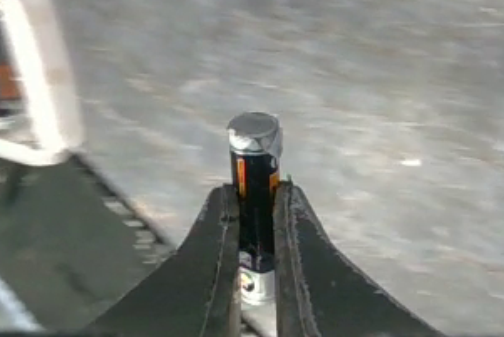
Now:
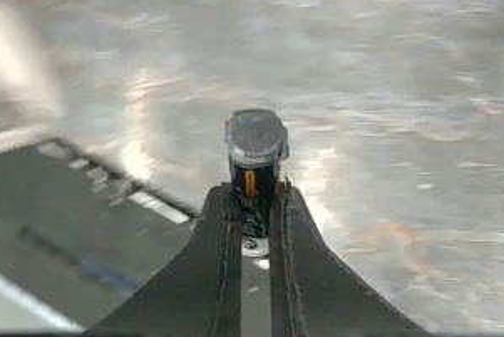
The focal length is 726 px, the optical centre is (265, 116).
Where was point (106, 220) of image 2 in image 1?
[134, 273]
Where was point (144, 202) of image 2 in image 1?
hidden
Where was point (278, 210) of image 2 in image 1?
on the gripper
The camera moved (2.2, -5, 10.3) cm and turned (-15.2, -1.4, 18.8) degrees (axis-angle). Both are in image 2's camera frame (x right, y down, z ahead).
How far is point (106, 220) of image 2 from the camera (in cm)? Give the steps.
Match in image 1: (134, 273)
Lens distortion: small
With the camera's turn undone = (134, 273) rotated by (15.2, 1.4, -18.8) degrees = (180, 111)
Disparity in y = 111 - 220 = -109 px
Pixels from centre = 111 - 116 = -5 px
Depth = (focal length × move down - pixels from centre × move ahead) / disparity = (726 × (-5) - (-5) × 10.3) / (-109) = (-3630 - (-51.5)) / (-109) = -3578.5 / (-109) = 32.8 cm
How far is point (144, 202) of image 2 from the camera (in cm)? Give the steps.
Match in image 1: hidden, so can't triangulate
Depth ≈ 31.4 cm
